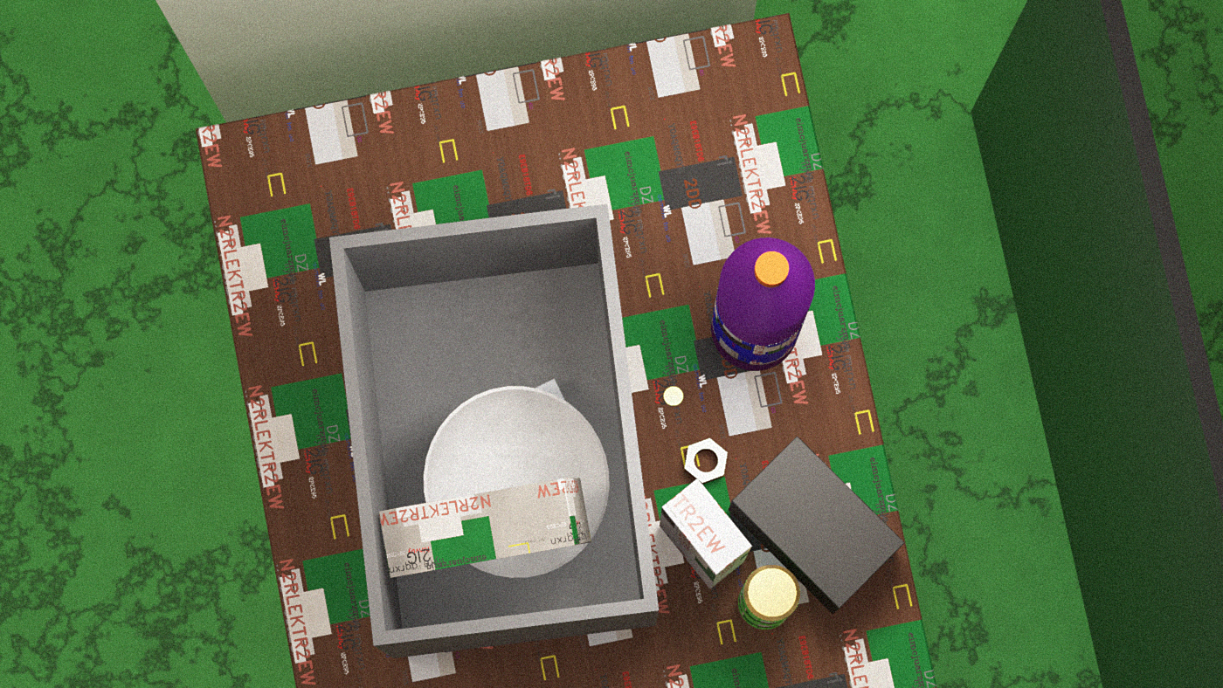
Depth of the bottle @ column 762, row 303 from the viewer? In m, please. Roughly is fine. about 2.5 m
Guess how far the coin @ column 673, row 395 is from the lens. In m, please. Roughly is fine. about 2.7 m
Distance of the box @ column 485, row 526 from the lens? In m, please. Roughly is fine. about 2.5 m
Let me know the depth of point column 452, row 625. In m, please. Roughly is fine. about 2.5 m
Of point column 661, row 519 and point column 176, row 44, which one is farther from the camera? point column 176, row 44
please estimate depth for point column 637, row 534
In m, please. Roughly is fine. about 2.5 m
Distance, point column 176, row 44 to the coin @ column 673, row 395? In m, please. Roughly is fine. about 1.1 m
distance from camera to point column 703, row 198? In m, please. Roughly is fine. about 2.8 m
